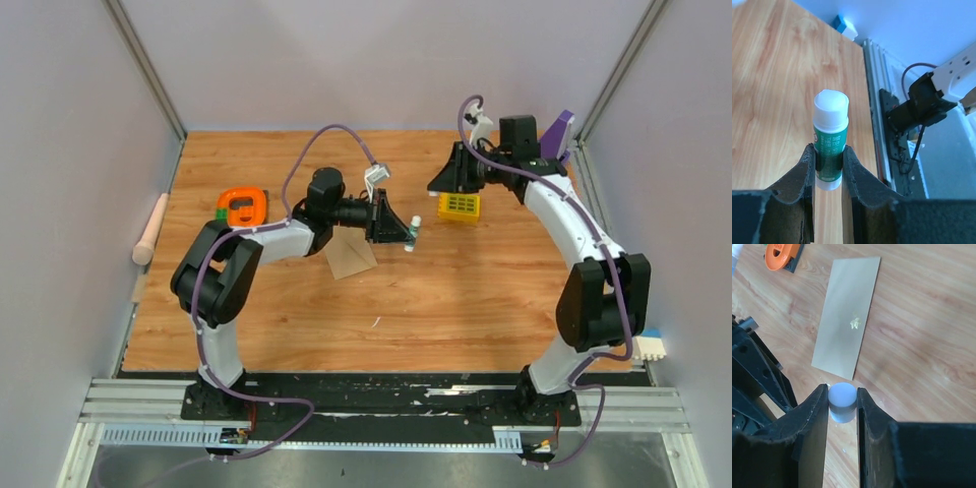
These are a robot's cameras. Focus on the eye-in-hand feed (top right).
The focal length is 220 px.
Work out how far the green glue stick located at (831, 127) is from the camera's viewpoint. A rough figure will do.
11 centimetres

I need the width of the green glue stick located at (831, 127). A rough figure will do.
2 centimetres

